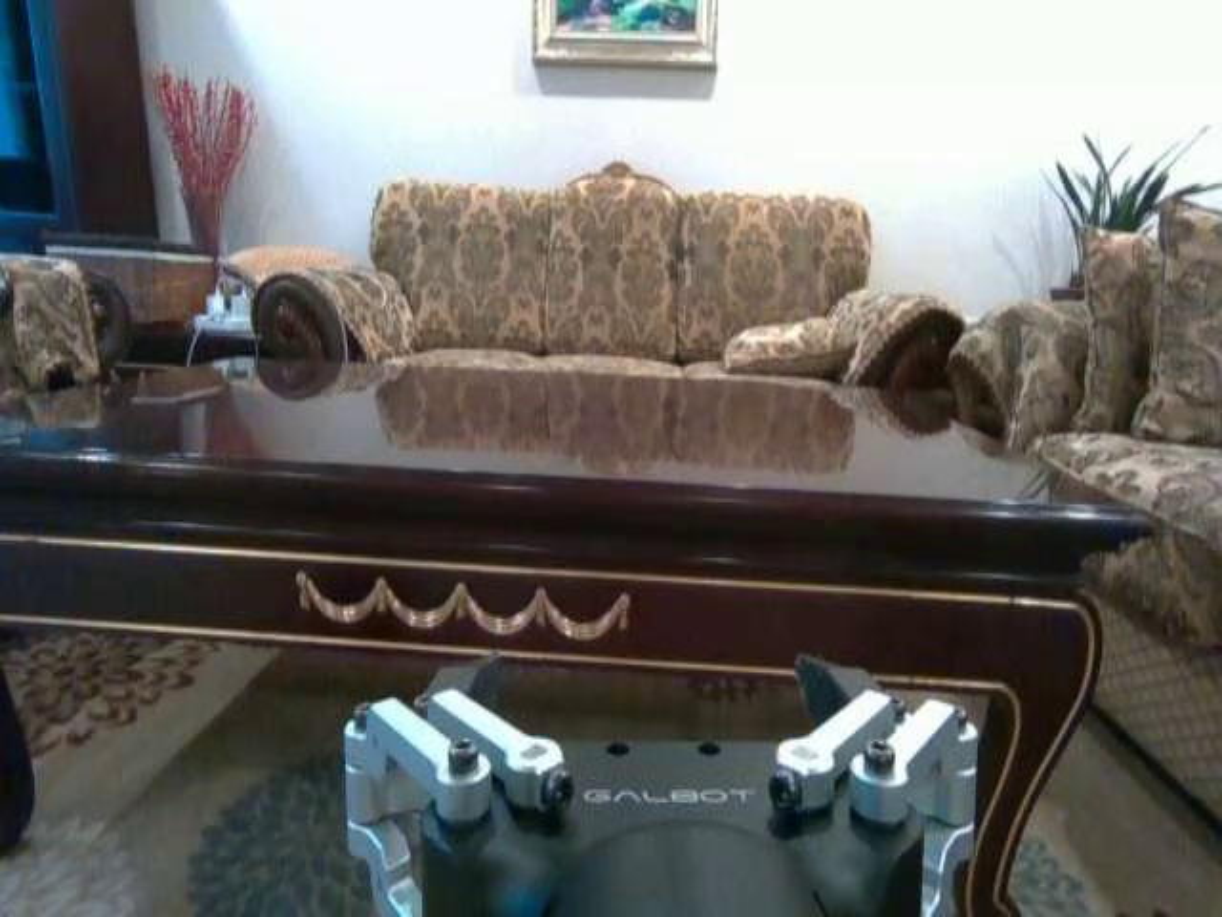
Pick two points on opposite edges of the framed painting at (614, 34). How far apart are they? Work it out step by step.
Real size ≈ 75.6 cm
Endpoints: (535, 34), (715, 34)
Apparent size = 715 - 535 = 180 px
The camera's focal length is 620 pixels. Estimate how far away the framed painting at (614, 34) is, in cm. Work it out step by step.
Distance from the camera = focal length × real size / apparent size = 620 × 75.6 / 180 = 260.4 cm
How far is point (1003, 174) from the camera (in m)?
2.63
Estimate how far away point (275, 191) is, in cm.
281.8
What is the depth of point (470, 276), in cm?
249.8
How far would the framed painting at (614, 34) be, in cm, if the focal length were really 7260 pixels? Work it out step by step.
Distance from the camera = focal length × real size / apparent size = 7260 × 75.6 / 180 = 3049.2 cm
